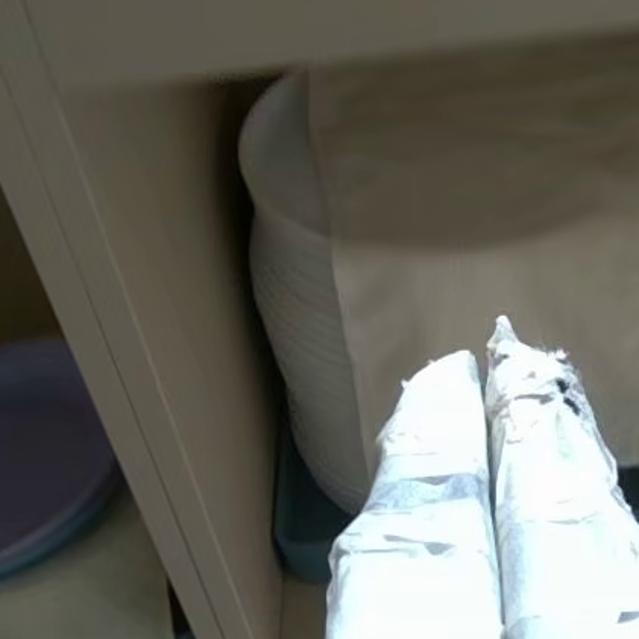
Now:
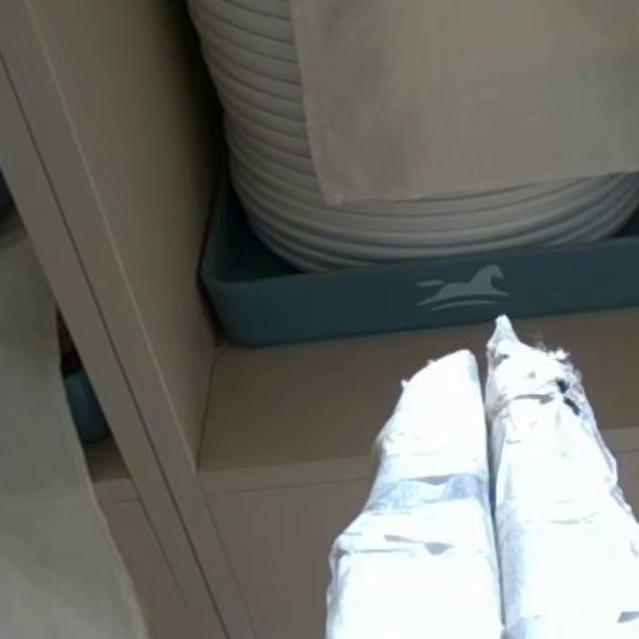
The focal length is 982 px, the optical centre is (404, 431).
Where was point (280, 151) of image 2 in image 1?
[337, 445]
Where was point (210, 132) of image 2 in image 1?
[275, 401]
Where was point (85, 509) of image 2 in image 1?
out of view
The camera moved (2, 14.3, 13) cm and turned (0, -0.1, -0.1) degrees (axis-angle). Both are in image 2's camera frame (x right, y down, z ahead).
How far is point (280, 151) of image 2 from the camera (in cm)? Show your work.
In image 1: (337, 445)
Lens distortion: small
Without the rotation = (337, 445) rotated by (0, 0.1, 0.1) degrees = (339, 445)
Parallax in y = 445 - 151 = 294 px
Pixels from centre = 445 - 431 = 14 px
Depth = (focal length * move down - pixels from centre * move ahead) / parallax = (982 * 14.3 - 14 * 13) / 294 = (14042.6 - 182) / 294 = 13860.6 / 294 = 47.1 cm
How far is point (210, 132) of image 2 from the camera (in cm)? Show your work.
In image 1: (275, 401)
Lens distortion: small
Without the rotation = (275, 401) rotated by (0, 0.1, 0.1) degrees = (277, 401)
Parallax in y = 401 - 132 = 269 px
Pixels from centre = 401 - 431 = -30 px
Depth = (focal length * move down - pixels from centre * move ahead) / parallax = (982 * 14.3 - (-30) * 13) / 269 = (14042.6 - (-390)) / 269 = 14432.6 / 269 = 53.7 cm
